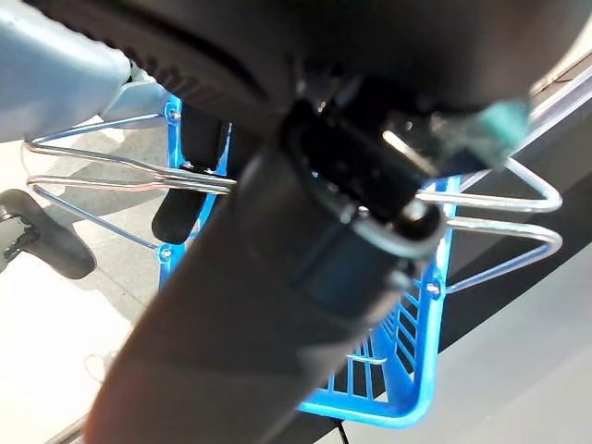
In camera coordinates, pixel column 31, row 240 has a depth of 44.1 cm.
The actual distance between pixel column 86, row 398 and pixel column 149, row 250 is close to 34.0 cm.
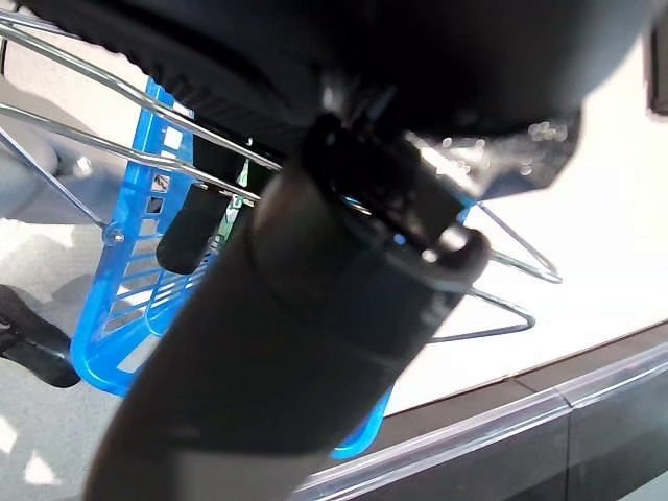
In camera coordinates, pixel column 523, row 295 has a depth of 61.3 cm.
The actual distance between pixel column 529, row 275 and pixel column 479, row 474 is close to 36.2 cm.
